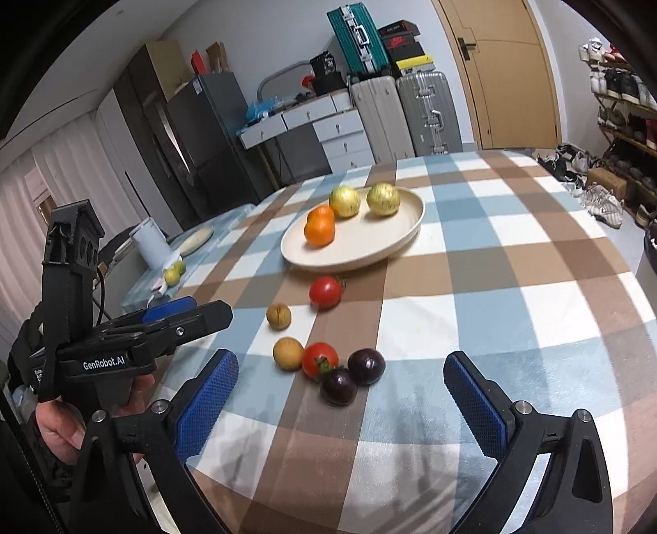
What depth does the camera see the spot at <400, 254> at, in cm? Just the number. 27.7
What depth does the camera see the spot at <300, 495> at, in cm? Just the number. 12.2
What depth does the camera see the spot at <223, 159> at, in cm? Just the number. 187.1
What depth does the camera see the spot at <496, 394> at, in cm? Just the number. 7.2
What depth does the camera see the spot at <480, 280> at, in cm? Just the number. 20.9
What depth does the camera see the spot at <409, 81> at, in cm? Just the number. 120.5
